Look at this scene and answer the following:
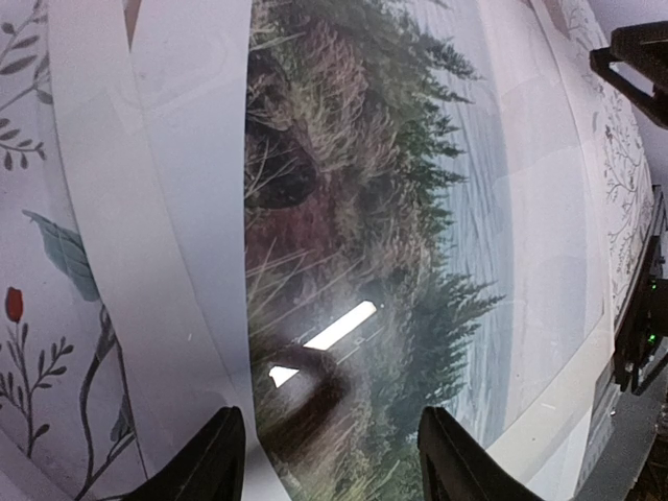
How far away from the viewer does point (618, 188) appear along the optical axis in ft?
0.81

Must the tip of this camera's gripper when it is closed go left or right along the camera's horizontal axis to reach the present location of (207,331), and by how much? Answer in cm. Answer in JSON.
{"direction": "left", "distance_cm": 3.5}

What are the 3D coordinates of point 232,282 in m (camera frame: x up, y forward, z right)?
(-0.010, 0.098, -0.028)

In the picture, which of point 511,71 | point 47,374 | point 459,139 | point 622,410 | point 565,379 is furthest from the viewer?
point 622,410

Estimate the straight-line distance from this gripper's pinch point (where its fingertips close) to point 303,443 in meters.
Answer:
0.02

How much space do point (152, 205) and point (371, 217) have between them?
6.9 cm

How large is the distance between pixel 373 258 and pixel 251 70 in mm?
73

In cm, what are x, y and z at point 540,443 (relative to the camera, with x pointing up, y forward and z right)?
(-12.7, 17.8, 13.5)

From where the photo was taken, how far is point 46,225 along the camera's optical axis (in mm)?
75

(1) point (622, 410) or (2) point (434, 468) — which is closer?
(2) point (434, 468)

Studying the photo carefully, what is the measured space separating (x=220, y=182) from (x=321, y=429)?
0.283ft

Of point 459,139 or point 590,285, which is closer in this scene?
point 459,139

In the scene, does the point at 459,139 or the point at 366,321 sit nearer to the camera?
the point at 366,321

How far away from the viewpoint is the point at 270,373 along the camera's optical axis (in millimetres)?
103

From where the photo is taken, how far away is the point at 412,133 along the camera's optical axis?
0.13m

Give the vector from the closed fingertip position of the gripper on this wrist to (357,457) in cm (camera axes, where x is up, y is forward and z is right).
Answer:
(-2.7, 2.2, 0.9)

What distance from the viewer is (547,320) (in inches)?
6.88

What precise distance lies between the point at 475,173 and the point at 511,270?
5.1cm

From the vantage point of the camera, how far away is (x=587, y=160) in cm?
21.1

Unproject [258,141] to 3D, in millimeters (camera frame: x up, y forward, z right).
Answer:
(31, 102, -22)

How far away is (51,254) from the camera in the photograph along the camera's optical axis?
76mm

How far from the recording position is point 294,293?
0.11 metres

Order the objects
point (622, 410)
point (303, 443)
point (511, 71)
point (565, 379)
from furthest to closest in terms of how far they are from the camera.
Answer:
1. point (622, 410)
2. point (565, 379)
3. point (511, 71)
4. point (303, 443)

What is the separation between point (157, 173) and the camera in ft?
0.29

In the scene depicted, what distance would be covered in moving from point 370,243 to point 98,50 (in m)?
0.11

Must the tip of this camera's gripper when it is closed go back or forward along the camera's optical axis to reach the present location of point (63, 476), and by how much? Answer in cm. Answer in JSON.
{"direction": "back", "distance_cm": 2.2}

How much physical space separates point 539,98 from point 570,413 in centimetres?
21.8
